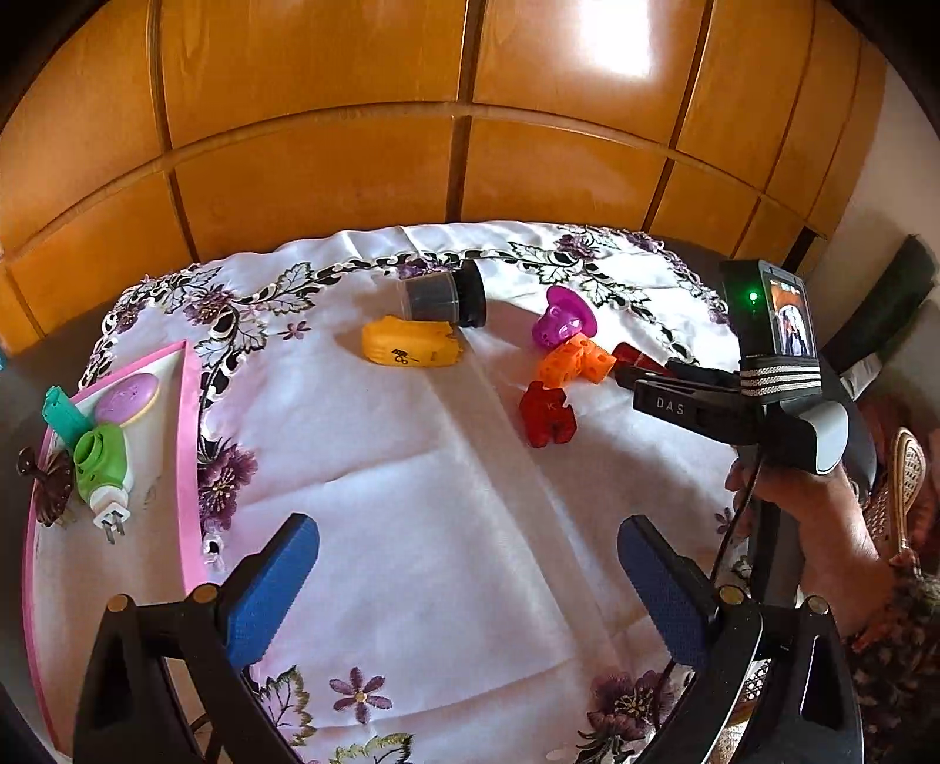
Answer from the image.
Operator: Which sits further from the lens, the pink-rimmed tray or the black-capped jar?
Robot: The black-capped jar.
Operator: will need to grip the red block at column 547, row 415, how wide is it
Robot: Roughly 37mm.
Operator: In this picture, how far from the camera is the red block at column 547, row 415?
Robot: Roughly 235mm.
